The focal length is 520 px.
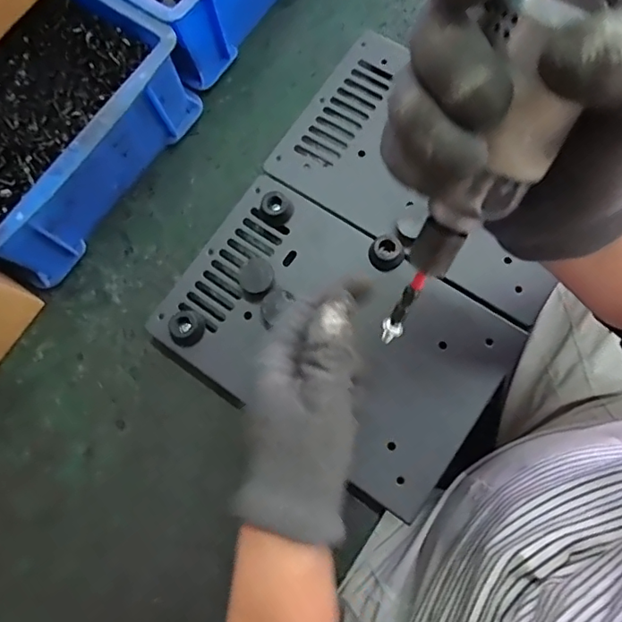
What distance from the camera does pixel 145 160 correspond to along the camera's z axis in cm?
42.1

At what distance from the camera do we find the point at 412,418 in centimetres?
34.5

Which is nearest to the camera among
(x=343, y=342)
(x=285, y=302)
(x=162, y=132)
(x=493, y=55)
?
(x=493, y=55)

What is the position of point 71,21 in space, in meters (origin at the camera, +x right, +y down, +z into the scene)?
(-0.187, -0.226, 0.404)

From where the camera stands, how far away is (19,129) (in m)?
0.40

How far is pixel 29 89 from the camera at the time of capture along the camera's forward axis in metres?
0.41

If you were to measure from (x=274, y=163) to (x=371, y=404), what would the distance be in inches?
7.86

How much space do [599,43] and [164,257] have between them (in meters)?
0.33

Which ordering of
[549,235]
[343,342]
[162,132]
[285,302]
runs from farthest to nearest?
[162,132] > [285,302] > [343,342] > [549,235]

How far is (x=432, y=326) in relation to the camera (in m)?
0.36

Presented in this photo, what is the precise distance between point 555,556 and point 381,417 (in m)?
0.14

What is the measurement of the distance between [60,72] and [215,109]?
0.12 m

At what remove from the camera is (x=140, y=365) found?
0.39 metres

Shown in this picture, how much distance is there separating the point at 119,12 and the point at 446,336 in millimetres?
327

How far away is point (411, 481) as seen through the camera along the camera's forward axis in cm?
33.6

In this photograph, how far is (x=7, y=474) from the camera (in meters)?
0.38

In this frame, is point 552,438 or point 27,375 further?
point 552,438

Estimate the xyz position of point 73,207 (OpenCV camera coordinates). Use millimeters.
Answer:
(-177, -77, 387)

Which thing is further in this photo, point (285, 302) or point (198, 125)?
point (198, 125)

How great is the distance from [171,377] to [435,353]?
0.19 metres

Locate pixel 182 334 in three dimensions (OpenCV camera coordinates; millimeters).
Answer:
(-91, 16, 366)

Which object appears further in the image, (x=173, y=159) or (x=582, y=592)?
(x=173, y=159)

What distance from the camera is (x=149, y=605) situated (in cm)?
34.5
